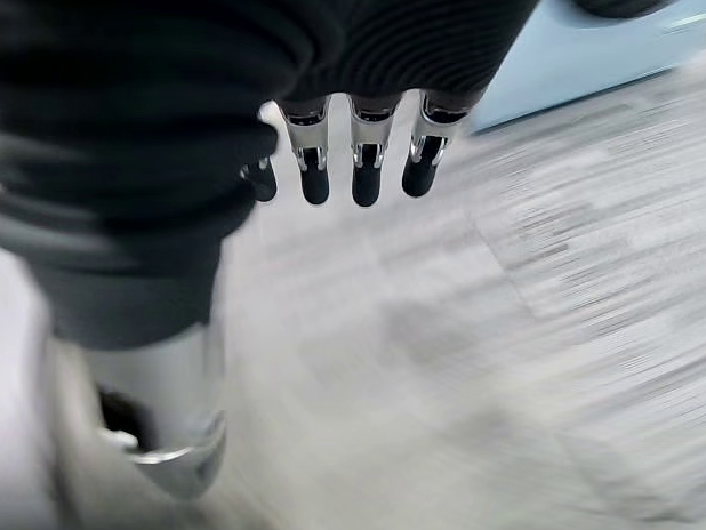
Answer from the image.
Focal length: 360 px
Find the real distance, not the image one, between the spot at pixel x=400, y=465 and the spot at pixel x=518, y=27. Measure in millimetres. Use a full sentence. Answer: In the real scene, the spot at pixel x=400, y=465 and the spot at pixel x=518, y=27 are separated by 630 mm, point to point.
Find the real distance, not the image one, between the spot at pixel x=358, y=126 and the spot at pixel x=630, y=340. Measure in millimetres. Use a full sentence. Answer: In the real scene, the spot at pixel x=358, y=126 and the spot at pixel x=630, y=340 are separated by 644 mm, point to point.
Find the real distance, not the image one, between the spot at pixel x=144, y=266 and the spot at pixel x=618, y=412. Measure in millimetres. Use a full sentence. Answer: In the real scene, the spot at pixel x=144, y=266 and the spot at pixel x=618, y=412 are separated by 692 mm, point to point.
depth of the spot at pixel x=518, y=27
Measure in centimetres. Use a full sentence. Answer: The spot at pixel x=518, y=27 has a depth from the camera of 8.6 cm.
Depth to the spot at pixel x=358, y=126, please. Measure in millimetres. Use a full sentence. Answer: Seen from the camera, the spot at pixel x=358, y=126 lies at a depth of 163 mm.
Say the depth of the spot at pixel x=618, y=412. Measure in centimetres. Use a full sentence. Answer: The distance from the camera to the spot at pixel x=618, y=412 is 55.1 cm.
